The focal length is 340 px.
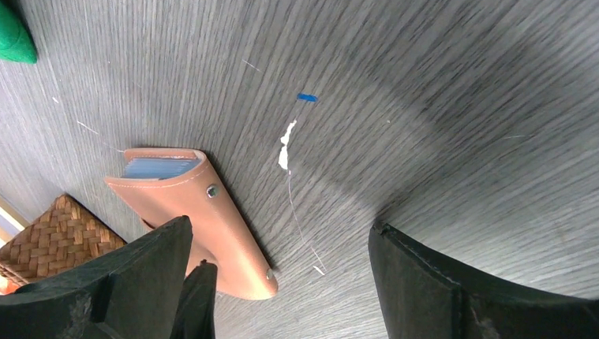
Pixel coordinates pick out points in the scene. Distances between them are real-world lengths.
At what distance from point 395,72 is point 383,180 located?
4.4cm

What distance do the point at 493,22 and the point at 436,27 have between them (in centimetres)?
1.3

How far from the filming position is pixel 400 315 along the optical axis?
0.351 ft

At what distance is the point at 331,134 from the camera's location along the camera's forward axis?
0.416ft

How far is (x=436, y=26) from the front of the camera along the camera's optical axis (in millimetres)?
88

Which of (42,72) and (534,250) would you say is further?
(42,72)

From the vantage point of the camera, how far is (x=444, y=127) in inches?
4.14

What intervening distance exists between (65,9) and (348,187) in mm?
145

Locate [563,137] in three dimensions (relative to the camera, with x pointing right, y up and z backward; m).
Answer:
(0.069, 0.008, -0.092)

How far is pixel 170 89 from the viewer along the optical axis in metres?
0.151

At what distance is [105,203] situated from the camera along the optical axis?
29.2 cm

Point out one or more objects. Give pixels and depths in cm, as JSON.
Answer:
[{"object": "cards", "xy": [152, 167], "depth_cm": 18.1}, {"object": "basket", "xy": [54, 240], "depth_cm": 30.3}]

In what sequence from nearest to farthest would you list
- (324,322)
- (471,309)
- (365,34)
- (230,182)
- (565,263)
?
(471,309), (365,34), (565,263), (230,182), (324,322)

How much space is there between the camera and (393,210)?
0.138 m

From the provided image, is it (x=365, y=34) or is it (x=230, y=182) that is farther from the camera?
(x=230, y=182)

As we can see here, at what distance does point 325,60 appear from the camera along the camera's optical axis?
0.108m

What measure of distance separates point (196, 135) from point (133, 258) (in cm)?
8.5

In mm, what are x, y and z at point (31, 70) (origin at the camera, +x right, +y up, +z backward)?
(-159, 59, -196)
